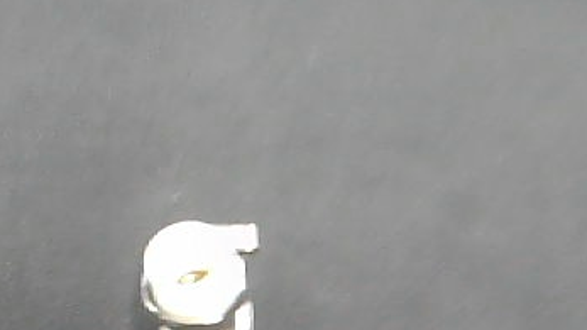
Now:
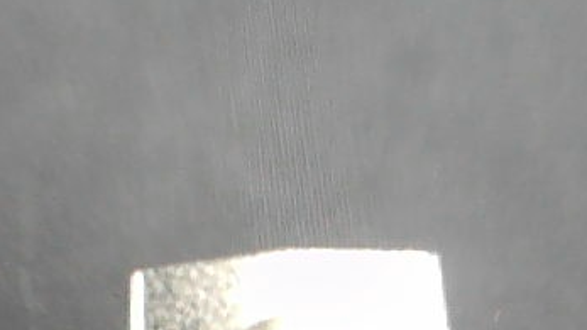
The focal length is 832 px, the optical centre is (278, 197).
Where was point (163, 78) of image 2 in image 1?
[268, 168]
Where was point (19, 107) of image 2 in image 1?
[150, 173]
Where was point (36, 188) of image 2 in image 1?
hidden
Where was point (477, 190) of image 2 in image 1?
[513, 302]
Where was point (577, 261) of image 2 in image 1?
out of view
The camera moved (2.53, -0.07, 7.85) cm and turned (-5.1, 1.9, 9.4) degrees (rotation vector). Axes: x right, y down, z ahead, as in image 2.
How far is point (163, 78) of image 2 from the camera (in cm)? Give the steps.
In image 1: (268, 168)
Lens distortion: small
Corrected for the turn = (268, 168) rotated by (5.1, -1.9, -9.4) degrees = (230, 98)
Shift in x = 230 - 163 = 67 px
Pixels from centre = 230 - 278 = -48 px
Depth = (focal length · move right - pixels from centre · move ahead) / shift = (832 · 2.53 - (-48) · 7.85) / 67 = (2104.96 - (-376.8)) / 67 = 2481.76 / 67 = 37.0 cm
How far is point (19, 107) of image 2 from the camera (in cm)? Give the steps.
In image 1: (150, 173)
Lens distortion: small
Corrected for the turn = (150, 173) rotated by (5.1, -1.9, -9.4) degrees = (113, 122)
Shift in x = 113 - 19 = 94 px
Pixels from centre = 113 - 278 = -165 px
Depth = (focal length · move right - pixels from centre · move ahead) / shift = (832 · 2.53 - (-165) · 7.85) / 94 = (2104.96 - (-1295.25)) / 94 = 3400.21 / 94 = 36.2 cm
